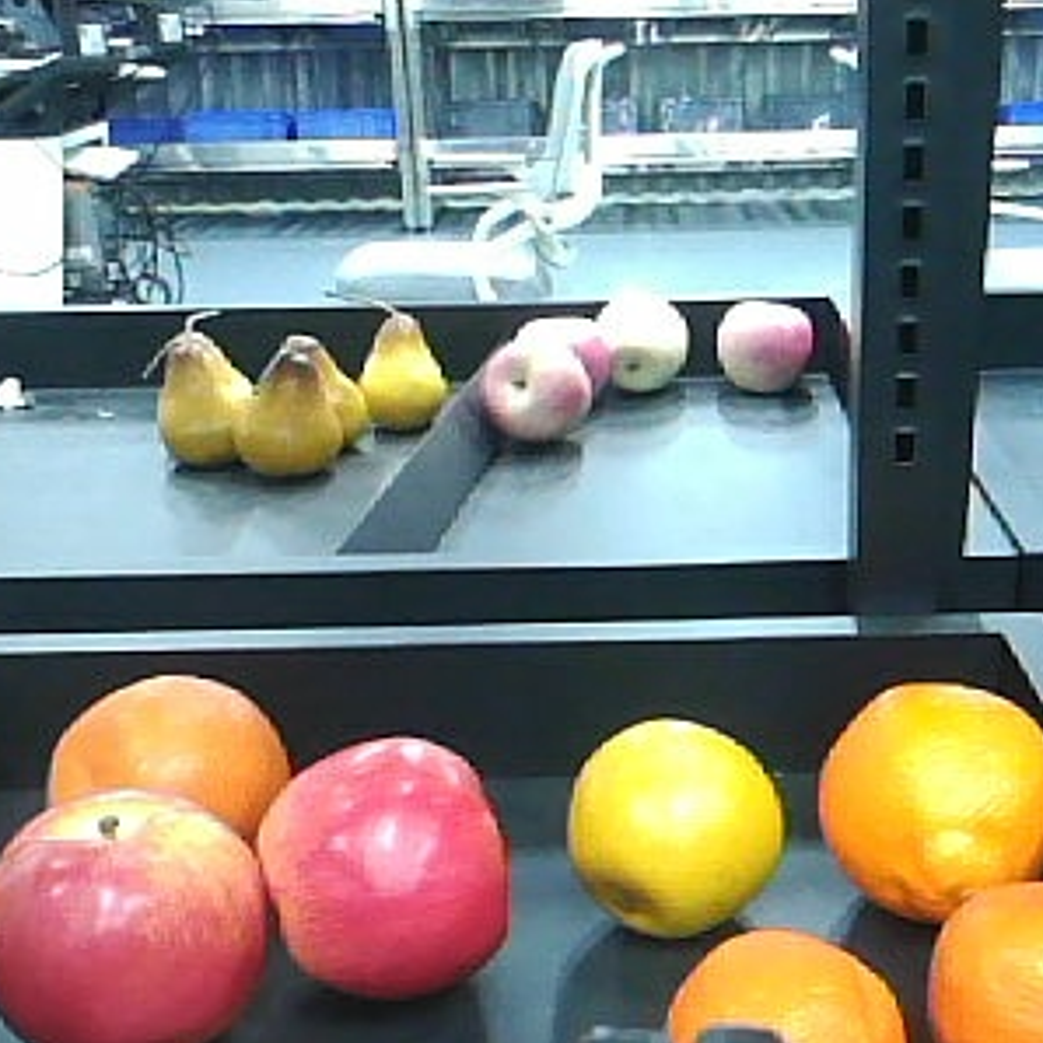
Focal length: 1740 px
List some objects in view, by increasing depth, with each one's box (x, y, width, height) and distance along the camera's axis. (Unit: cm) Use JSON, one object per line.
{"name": "red apple", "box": [256, 735, 255, 266], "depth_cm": 59.1}
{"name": "orange fruit", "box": [46, 676, 248, 164], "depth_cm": 67.6}
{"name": "yellow pear", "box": [234, 336, 112, 144], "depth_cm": 124.5}
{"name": "yellow pear", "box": [150, 312, 102, 157], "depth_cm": 128.0}
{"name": "yellow pear", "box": [360, 308, 92, 122], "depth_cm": 137.0}

